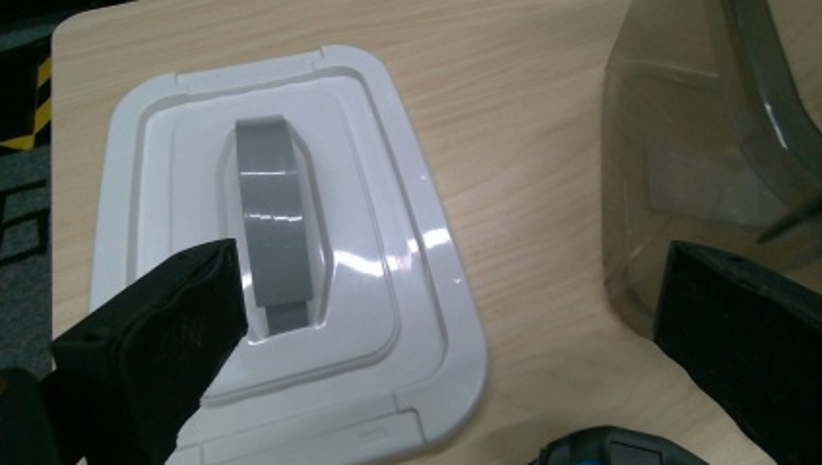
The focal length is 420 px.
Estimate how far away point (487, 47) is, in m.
0.294
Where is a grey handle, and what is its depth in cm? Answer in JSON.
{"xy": [272, 219], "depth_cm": 17.9}
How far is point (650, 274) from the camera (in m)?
0.205
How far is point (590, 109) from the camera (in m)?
0.267
